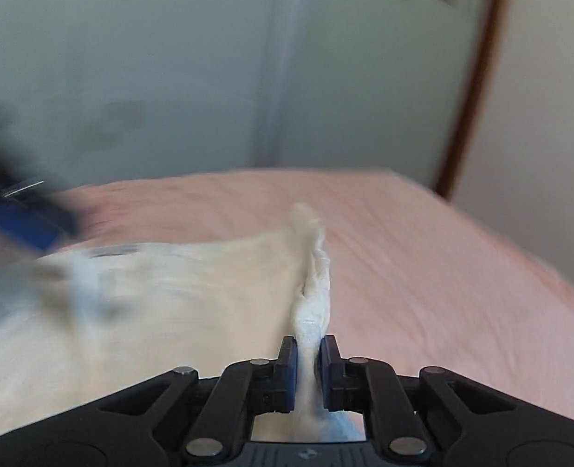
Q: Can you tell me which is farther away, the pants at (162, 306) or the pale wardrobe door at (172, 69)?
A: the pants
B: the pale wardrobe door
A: B
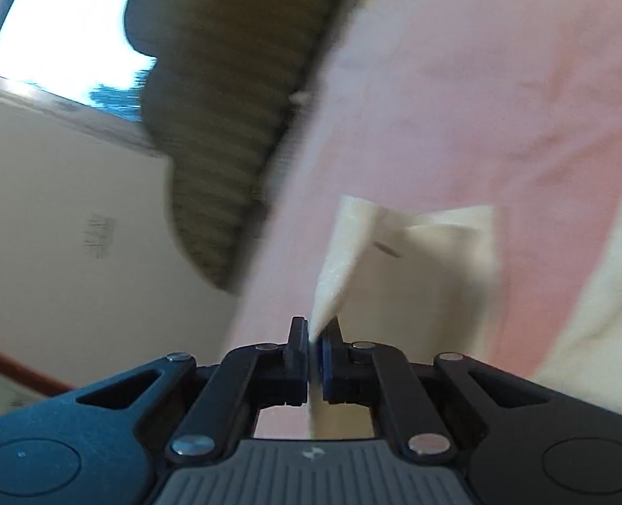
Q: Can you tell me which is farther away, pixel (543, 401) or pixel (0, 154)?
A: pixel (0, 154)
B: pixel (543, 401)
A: A
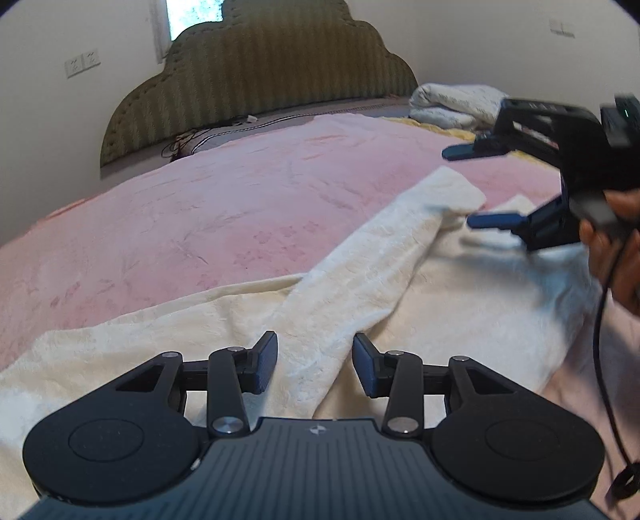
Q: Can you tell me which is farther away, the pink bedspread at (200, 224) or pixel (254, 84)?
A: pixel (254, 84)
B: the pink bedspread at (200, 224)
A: A
